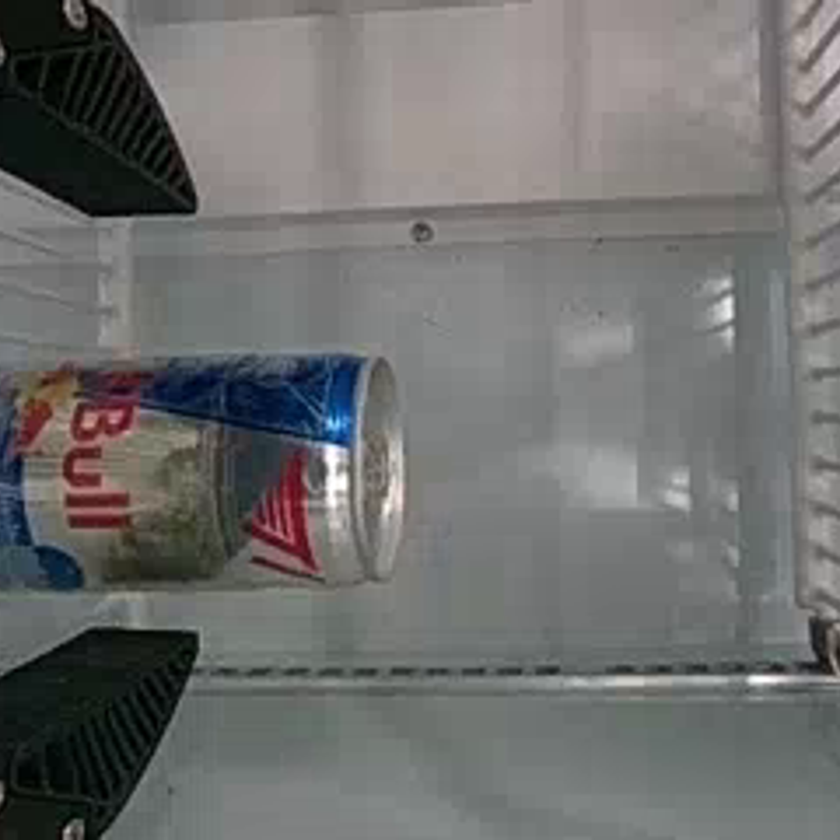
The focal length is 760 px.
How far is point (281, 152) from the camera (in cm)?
31.6
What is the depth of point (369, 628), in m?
0.32
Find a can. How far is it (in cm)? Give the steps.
Location: (131, 474)
Endpoints: (118, 361), (124, 581)
Size in pixels = sqrt((124 - 118)**2 + (581 - 361)**2) = 220 px
Real size ~ 4.7 cm
Distance from the camera = focal length * real size / size in pixels = 760 * 4.7 / 220 = 16.2 cm
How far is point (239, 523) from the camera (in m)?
0.15
